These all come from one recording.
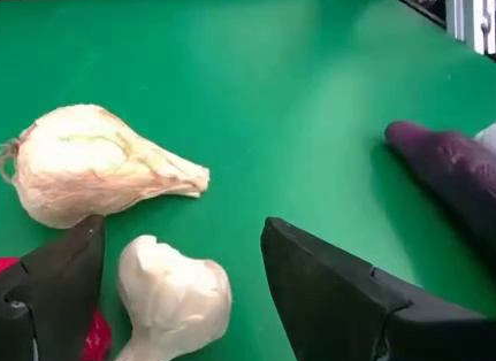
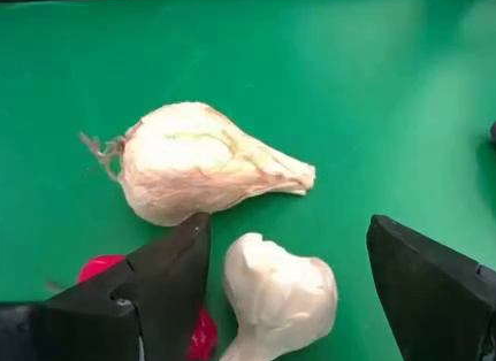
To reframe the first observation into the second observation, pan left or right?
left
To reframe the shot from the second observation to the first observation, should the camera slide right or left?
right
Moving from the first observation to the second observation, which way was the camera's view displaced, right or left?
left
